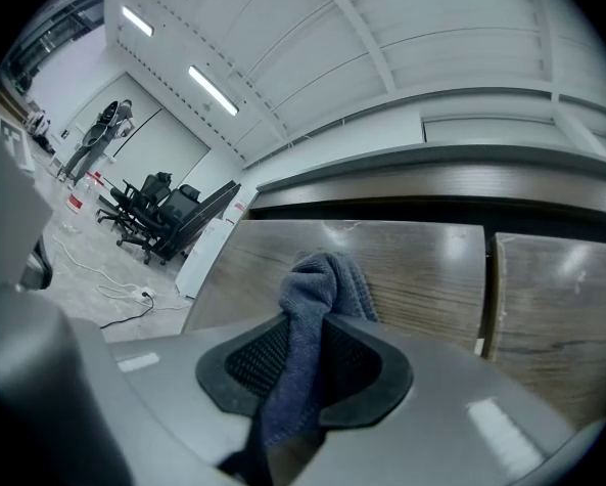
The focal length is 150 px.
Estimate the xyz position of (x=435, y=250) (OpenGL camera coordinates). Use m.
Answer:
(0.090, -0.005, -0.084)

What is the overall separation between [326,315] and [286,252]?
96mm

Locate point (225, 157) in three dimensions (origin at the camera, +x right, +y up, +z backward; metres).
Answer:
(-1.877, 2.041, -3.172)

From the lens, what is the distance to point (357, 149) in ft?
3.866

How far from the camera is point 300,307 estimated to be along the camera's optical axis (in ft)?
0.315

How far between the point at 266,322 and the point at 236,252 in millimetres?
192

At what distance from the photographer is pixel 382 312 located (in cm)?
8.8

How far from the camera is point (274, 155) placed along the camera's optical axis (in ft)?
8.922

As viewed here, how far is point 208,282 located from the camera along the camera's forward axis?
0.261 meters

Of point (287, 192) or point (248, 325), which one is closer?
point (248, 325)

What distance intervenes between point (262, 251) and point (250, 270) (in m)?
0.030

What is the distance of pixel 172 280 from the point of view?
1.343m

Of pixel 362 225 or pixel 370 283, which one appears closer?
pixel 370 283

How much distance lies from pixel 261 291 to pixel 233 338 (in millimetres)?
106

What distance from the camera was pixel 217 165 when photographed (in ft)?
10.175

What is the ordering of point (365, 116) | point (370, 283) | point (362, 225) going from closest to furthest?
point (370, 283) → point (362, 225) → point (365, 116)

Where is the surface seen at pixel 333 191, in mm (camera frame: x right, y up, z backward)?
(37, 61, -176)

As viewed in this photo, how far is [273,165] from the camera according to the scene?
7.756 ft

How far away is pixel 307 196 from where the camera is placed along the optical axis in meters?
0.204

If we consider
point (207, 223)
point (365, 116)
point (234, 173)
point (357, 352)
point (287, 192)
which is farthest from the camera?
point (234, 173)

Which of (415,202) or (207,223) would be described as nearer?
(415,202)

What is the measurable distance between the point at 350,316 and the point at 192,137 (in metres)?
4.362

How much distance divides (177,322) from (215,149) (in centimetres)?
369.7
